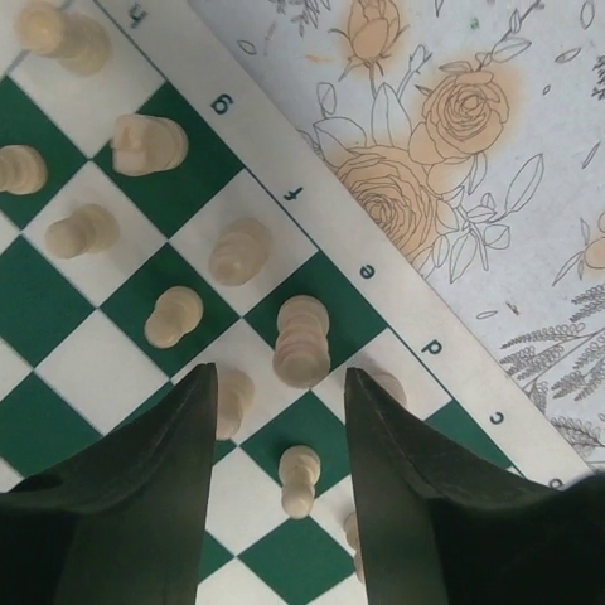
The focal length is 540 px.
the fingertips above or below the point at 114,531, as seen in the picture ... above
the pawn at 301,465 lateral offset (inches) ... right 0.2
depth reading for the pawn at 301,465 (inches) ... 7.8
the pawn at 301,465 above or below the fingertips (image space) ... below
